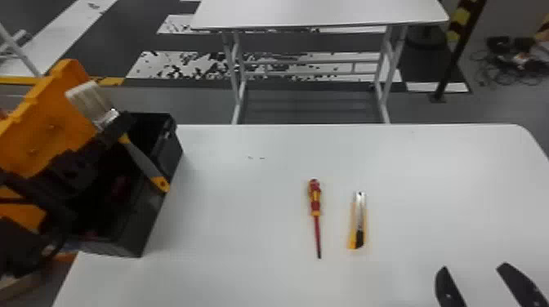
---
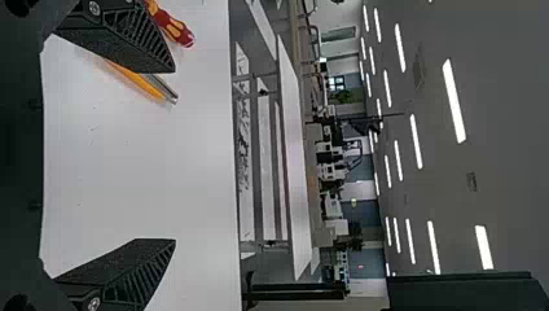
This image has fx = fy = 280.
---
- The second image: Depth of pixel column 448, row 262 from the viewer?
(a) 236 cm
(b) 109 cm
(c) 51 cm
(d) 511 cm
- d
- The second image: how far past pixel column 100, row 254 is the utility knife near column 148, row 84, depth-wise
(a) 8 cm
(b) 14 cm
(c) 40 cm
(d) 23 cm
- a
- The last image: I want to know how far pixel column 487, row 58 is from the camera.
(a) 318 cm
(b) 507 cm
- a
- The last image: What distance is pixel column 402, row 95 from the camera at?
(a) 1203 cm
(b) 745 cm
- b
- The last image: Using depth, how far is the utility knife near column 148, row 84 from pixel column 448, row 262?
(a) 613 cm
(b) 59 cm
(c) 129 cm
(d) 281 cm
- a
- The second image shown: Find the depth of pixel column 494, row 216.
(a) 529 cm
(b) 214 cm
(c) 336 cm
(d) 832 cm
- c
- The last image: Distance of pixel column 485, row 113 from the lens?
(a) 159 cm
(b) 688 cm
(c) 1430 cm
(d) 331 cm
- d
